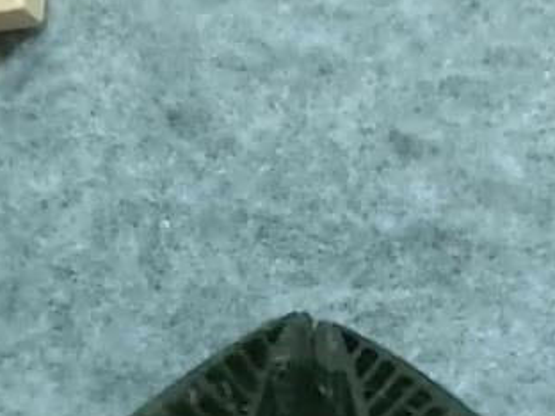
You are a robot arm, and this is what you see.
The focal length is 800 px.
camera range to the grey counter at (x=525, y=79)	0.137 metres
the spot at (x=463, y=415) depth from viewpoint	0.100 metres
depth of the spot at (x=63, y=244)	0.146 metres
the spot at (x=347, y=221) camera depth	0.139 metres
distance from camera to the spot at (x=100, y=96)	0.149 metres
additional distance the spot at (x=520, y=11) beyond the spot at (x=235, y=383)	0.028 metres
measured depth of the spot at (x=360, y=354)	0.114 metres
